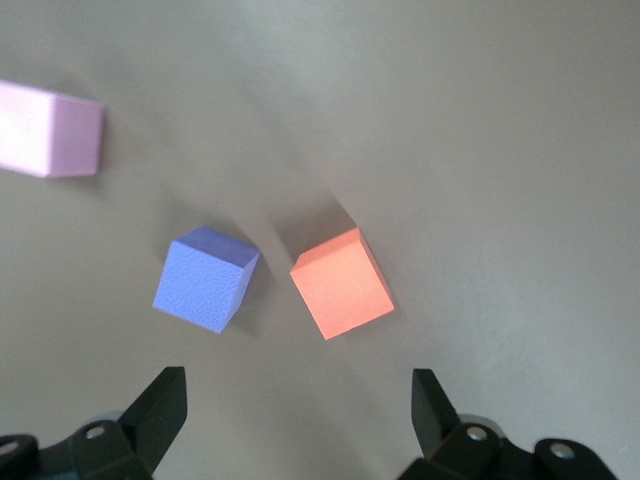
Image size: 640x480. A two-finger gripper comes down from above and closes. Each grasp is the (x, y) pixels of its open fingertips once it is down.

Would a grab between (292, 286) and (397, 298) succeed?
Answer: Yes

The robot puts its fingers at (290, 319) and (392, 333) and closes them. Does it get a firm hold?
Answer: No

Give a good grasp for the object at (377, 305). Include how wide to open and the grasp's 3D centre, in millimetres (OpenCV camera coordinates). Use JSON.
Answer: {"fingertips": [[300, 298], [387, 259]], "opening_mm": 82, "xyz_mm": [17, 30, 328]}

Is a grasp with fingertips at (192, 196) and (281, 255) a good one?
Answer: No

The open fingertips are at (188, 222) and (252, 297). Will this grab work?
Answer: Yes

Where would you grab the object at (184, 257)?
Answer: [[163, 259], [253, 307]]

